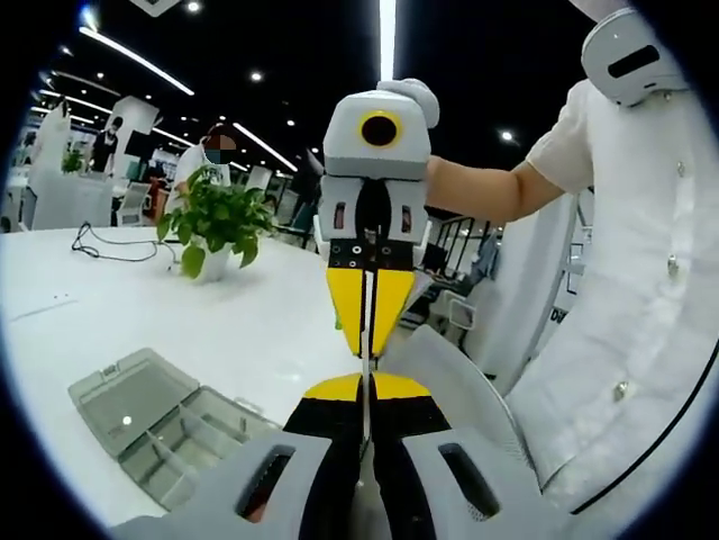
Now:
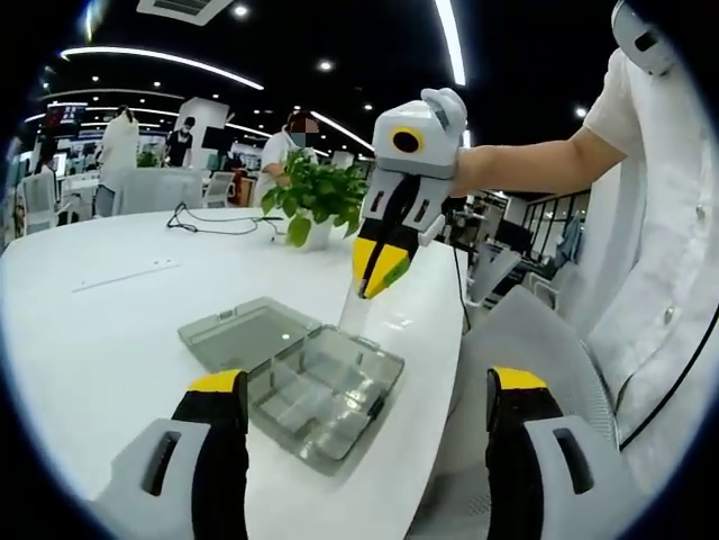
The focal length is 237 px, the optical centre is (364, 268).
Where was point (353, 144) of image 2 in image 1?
[272, 160]
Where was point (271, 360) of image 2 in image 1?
[147, 433]
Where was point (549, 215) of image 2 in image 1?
[465, 232]
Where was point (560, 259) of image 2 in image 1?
[475, 276]
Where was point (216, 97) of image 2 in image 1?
[148, 98]
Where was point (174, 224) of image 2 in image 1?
[77, 247]
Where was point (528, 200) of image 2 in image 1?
[444, 219]
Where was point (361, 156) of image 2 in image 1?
[278, 173]
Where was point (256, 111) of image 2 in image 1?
[183, 118]
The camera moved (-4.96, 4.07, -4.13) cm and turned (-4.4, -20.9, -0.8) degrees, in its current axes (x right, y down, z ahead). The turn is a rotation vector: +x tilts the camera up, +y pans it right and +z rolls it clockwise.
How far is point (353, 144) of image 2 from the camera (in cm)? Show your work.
Match in image 1: (272, 160)
Lens distortion: too large to triangulate
Depth: about 519.7 cm
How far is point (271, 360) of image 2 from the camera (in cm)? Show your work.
Match in image 1: (147, 433)
Lens distortion: too large to triangulate
Depth: about 21.1 cm
